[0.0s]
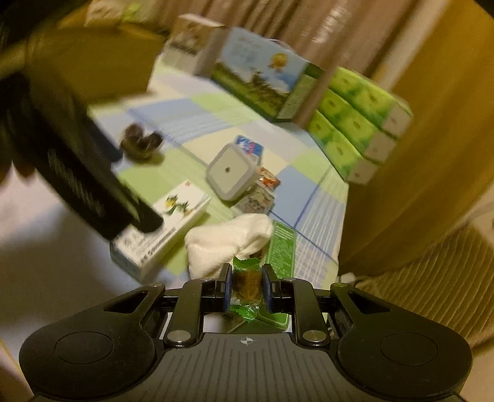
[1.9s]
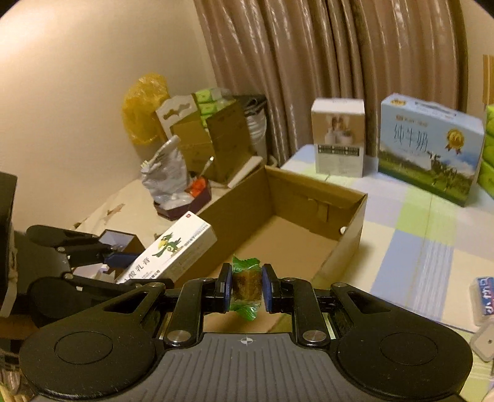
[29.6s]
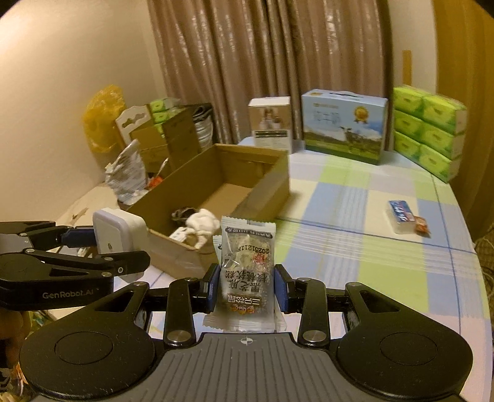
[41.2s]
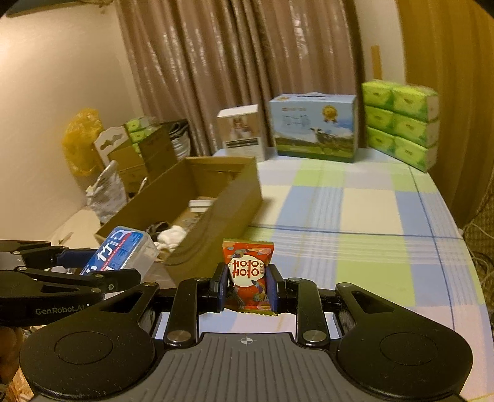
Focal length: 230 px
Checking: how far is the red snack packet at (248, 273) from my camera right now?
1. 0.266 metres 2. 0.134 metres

2

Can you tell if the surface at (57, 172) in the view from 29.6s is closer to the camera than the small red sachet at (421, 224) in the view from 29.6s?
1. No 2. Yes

1

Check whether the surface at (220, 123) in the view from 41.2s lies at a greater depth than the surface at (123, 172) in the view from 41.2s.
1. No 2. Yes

1

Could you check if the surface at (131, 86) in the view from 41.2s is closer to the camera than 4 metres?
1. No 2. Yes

2

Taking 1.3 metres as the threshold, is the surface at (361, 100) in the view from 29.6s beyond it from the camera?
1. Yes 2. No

2

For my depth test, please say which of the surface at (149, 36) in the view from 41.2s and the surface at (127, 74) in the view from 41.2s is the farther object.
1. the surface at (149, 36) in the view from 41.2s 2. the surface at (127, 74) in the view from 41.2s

2

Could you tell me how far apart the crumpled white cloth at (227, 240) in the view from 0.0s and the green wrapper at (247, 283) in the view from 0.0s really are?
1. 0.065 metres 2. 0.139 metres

1

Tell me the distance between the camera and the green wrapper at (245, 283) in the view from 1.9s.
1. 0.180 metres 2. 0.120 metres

2

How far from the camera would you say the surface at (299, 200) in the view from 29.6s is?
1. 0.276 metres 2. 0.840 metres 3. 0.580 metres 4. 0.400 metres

3

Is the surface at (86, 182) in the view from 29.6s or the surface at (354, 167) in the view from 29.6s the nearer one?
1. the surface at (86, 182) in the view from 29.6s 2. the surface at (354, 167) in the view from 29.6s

2

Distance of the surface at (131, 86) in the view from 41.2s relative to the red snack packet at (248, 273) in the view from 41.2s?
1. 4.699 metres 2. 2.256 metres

2

